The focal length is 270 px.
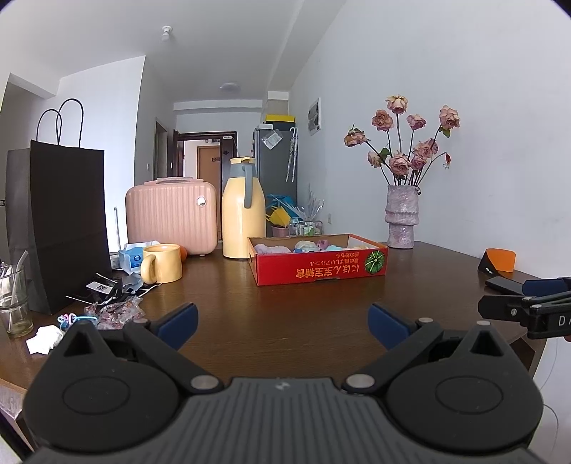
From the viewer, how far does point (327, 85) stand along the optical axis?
7.147ft

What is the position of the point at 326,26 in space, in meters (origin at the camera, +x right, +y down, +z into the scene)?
(0.409, -2.038, 1.945)

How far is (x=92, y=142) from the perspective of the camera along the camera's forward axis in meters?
2.39

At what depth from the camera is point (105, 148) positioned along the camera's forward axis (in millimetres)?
2447

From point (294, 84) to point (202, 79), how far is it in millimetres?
1373

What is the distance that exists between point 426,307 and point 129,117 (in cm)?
324.3

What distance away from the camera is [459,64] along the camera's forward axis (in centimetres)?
70.4

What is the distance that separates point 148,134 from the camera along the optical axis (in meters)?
2.97

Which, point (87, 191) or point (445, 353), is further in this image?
point (87, 191)

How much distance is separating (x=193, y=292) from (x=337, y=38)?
2.34 metres

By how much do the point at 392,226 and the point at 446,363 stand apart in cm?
98.8

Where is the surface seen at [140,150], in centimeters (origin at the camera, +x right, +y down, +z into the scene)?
(-172.8, -104.7, 274.7)

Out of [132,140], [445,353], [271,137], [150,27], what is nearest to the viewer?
[445,353]

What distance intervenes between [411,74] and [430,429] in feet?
4.67

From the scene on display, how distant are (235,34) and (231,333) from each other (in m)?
3.02

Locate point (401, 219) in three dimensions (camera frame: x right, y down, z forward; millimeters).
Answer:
(435, -69, 926)

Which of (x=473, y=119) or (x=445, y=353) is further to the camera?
(x=473, y=119)

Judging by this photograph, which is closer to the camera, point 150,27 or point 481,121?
point 481,121

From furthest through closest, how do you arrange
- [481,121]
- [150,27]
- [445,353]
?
[150,27], [481,121], [445,353]

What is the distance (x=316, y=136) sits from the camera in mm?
2586

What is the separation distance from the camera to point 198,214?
2.622 feet

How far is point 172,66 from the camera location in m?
2.78

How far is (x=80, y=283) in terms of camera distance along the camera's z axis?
0.44m
